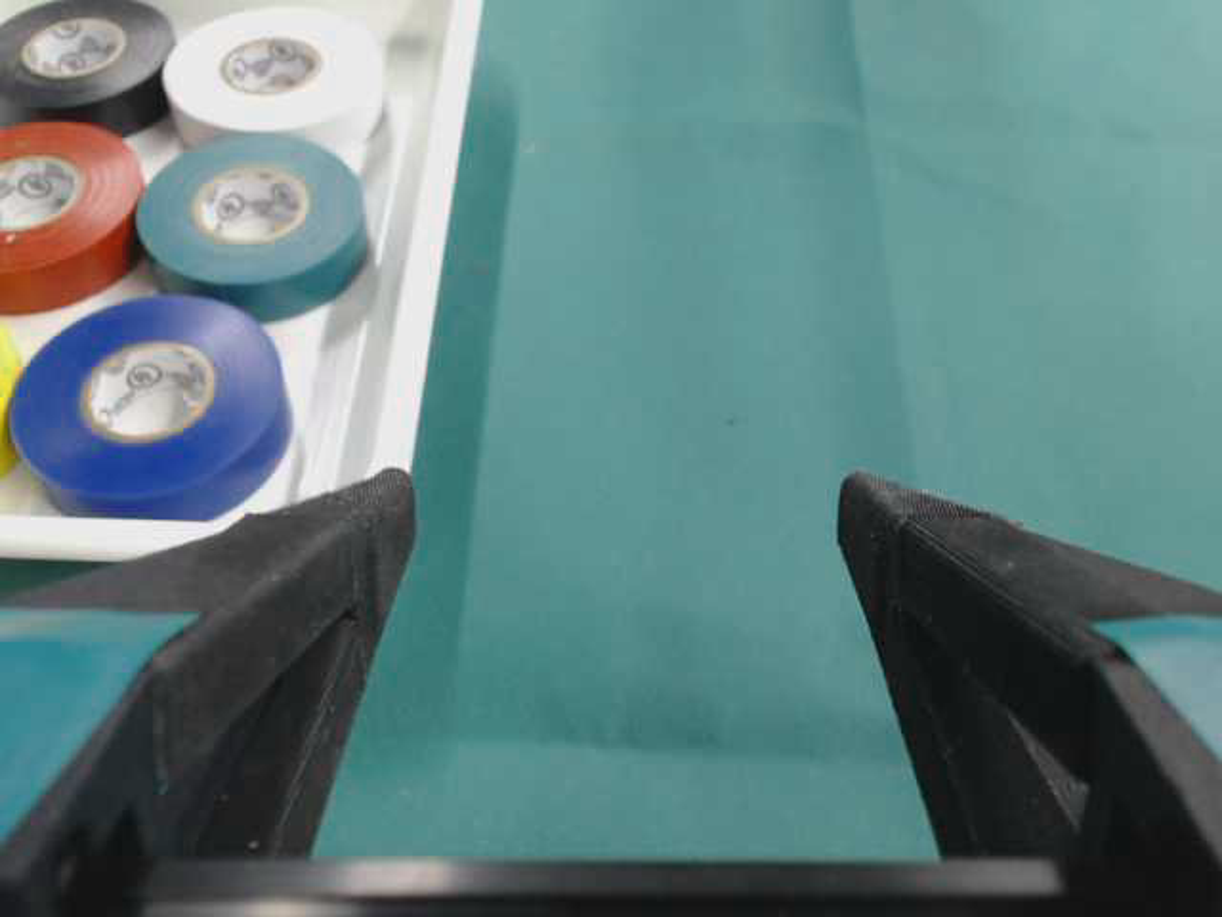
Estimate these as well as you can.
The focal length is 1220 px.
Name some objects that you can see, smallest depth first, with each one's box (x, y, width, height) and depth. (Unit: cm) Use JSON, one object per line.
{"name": "blue tape roll", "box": [10, 296, 282, 224], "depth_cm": 34.6}
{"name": "white tray", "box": [0, 0, 481, 560], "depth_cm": 38.2}
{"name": "blue tape roll", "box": [137, 136, 232, 185], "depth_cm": 39.4}
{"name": "red tape roll", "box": [0, 122, 143, 193], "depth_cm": 39.7}
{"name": "white tape roll", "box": [164, 8, 220, 141], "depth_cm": 44.0}
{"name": "black tape roll", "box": [0, 0, 174, 134], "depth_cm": 44.1}

